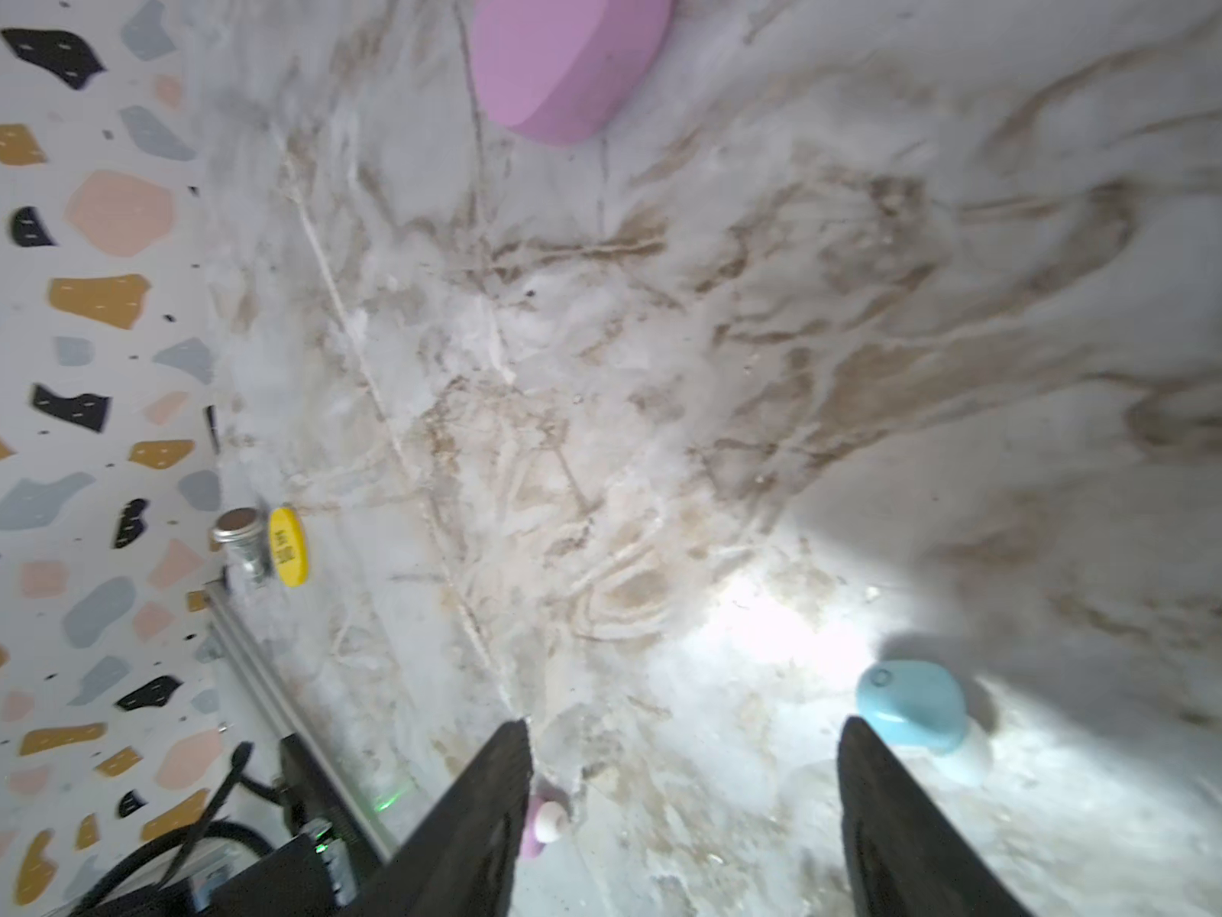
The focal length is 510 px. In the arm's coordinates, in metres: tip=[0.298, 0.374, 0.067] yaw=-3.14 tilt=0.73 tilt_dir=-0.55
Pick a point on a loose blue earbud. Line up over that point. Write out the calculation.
Loose blue earbud: pixel (910, 701)
Spot straight below the gripper: (796, 650)
Gap right in the picture ≈ 0.029 m
Gap up in the picture ≈ 0.001 m
Picture right, in the arm's axes = (cos(yaw), sin(yaw)) = (cos(-3.14), sin(-3.14)) = (-1.000, -0.002)
Picture up, in the arm's axes = (-sin(yaw), cos(yaw)) = (0.002, -1.000)
Move = gap right · picture right + gap up · picture up = 0.029 · (-1.000, -0.002) + 0.001 · (0.002, -1.000) = (-0.029, -0.001) m
New position = tip + move = (0.298, 0.374) + (-0.029, -0.001) = (0.269, 0.373) m
Distance to move = √((-0.029)² + (-0.001)²) = 0.029 m
Lined up already (within 0.02 m)? 0.029 ≥ 0.02, so no
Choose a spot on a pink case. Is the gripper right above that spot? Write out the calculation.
Pink case: pixel (567, 64)
Spot straight below the gripper: (796, 650)
Gap right in the picture ≈ -0.050 m
Gap up in the picture ≈ 0.134 m
Picture right, in the arm's axes = (cos(yaw), sin(yaw)) = (cos(-3.14), sin(-3.14)) = (-1.000, -0.002)
Picture up, in the arm's axes = (-sin(yaw), cos(yaw)) = (0.002, -1.000)
Move = gap right · picture right + gap up · picture up = -0.050 · (-1.000, -0.002) + 0.134 · (0.002, -1.000) = (0.050, -0.134) m
New position = tip + move = (0.298, 0.374) + (0.050, -0.134) = (0.348, 0.240) m
Distance to move = √(0.050² + (-0.134)²) = 0.143 m
Lined up (within 0.02 m)? 0.143 ≥ 0.02, so no
